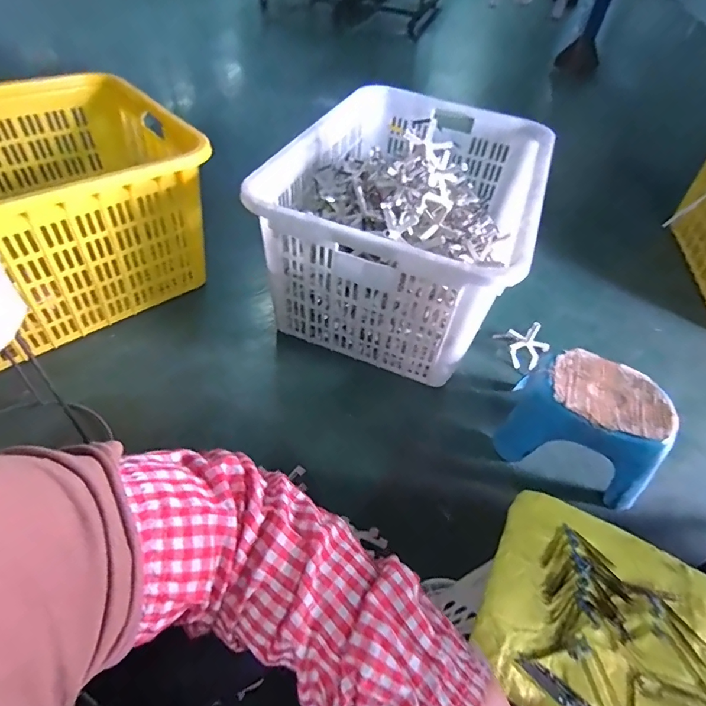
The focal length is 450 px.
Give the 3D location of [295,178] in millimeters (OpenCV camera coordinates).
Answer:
(-135, -413, 1054)

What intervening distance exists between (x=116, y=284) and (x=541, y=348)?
41.63 inches

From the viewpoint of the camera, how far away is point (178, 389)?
1.056 meters

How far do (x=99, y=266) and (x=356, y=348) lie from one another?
1.981ft

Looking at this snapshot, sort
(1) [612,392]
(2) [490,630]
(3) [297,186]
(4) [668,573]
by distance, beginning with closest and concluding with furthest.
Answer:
(2) [490,630]
(4) [668,573]
(1) [612,392]
(3) [297,186]

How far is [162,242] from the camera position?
1.045 m

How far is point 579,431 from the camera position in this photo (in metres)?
0.866

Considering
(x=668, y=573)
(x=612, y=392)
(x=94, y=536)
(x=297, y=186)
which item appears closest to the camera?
(x=94, y=536)

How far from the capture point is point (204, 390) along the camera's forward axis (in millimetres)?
1075

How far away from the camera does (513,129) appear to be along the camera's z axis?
51.26 inches

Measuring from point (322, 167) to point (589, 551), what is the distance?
1013 mm

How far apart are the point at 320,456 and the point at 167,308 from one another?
1.831ft

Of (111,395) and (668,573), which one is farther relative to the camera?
(111,395)

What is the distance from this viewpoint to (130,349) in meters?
1.093

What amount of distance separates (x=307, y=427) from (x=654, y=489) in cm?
83.0

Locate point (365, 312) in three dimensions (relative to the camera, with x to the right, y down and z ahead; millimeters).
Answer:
(27, -91, 1001)

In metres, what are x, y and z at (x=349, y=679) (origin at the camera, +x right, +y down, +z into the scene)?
(-0.002, 0.184, 0.252)

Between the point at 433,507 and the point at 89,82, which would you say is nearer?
the point at 433,507

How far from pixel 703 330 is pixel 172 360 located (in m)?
1.553

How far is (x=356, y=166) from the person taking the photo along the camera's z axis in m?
1.314

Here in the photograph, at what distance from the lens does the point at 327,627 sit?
10.51 inches

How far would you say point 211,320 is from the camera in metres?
1.163
